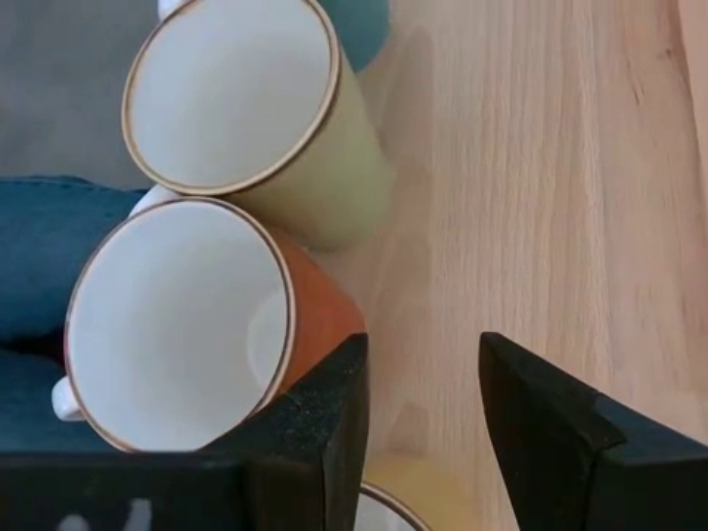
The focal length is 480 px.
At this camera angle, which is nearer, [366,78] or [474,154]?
[474,154]

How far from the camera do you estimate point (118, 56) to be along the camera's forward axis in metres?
1.773

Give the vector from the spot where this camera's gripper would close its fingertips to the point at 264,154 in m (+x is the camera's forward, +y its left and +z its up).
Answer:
(0.074, 0.051, 0.061)

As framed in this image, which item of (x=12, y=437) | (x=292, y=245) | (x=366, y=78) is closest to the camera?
(x=292, y=245)

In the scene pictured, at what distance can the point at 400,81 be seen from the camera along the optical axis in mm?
304

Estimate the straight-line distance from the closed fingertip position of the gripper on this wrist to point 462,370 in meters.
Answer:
0.149

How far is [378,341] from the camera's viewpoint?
266 mm

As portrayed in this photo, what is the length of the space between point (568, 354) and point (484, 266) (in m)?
0.063

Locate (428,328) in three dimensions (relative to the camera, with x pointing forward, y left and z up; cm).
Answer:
(25.9, -4.1, -3.4)

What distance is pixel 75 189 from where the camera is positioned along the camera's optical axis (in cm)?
60.0

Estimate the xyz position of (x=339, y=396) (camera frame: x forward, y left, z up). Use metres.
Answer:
(0.073, 0.002, -0.020)

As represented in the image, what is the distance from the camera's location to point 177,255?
17.9 centimetres

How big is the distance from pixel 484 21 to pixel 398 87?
7.1cm

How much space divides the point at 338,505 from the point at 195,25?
0.669 feet

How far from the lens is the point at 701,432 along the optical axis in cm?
24.3

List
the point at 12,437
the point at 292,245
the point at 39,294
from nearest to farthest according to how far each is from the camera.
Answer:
the point at 292,245 → the point at 12,437 → the point at 39,294

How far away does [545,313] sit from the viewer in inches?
9.56

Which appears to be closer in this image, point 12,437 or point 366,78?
point 366,78

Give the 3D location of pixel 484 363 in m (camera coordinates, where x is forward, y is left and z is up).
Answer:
(0.100, -0.028, -0.021)

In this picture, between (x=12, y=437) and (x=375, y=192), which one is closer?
(x=375, y=192)

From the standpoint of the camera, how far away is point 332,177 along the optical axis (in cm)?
20.8

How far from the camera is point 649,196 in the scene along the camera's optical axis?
27.8 cm

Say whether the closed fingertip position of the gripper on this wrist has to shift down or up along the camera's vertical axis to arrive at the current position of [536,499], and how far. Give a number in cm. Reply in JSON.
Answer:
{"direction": "down", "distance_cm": 1.8}

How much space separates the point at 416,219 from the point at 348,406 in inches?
8.33

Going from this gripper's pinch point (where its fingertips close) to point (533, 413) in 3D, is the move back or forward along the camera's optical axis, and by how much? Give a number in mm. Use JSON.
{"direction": "back", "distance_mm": 34}

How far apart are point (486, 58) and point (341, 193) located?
0.480 ft

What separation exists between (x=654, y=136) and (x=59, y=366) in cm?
63.1
